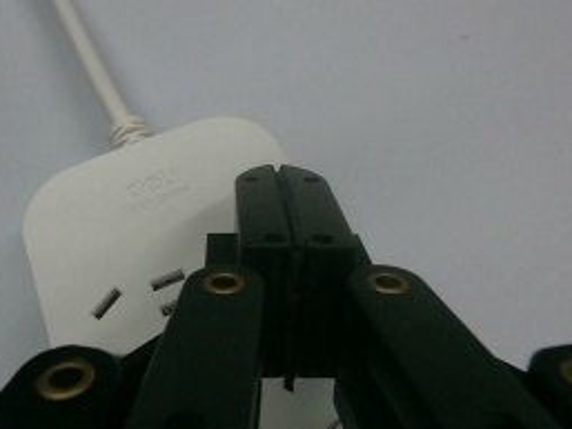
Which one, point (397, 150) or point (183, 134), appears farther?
point (397, 150)

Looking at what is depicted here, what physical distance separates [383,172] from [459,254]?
0.04m

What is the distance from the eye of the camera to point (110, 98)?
14.9 cm

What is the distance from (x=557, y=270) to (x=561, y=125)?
0.06 metres

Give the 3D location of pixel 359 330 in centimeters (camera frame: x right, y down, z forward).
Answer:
(1.1, 1.8, 7.4)

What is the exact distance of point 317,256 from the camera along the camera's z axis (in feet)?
0.27

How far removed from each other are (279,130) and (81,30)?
79 millimetres

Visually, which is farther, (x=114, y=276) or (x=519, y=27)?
(x=519, y=27)

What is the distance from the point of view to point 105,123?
0.17m

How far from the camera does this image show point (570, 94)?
182 mm

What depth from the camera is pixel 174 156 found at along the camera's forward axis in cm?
12.5

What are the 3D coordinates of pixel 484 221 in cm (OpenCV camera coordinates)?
(6.1, 0.2, 15.6)

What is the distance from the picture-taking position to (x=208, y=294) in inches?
2.84

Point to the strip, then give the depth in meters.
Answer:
(139,207), 0.117 meters

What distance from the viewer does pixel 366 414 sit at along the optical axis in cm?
7.2

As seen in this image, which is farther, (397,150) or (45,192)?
(397,150)

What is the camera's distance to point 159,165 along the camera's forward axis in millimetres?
123

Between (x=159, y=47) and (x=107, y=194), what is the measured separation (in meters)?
0.09
